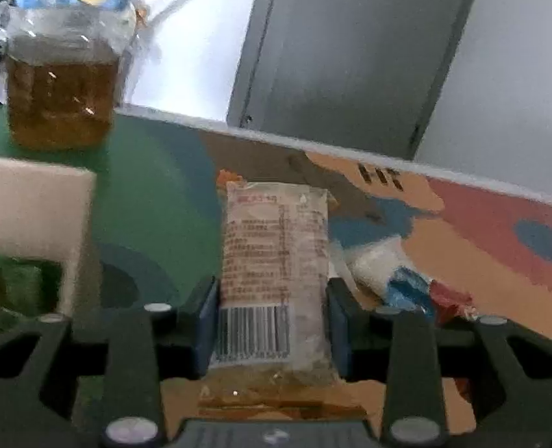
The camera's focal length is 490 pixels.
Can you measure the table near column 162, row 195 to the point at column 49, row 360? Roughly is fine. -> approximately 33 cm
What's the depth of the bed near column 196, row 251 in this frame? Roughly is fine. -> not found
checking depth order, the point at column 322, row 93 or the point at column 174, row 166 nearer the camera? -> the point at column 174, row 166
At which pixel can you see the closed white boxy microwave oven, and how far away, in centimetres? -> closed white boxy microwave oven not visible
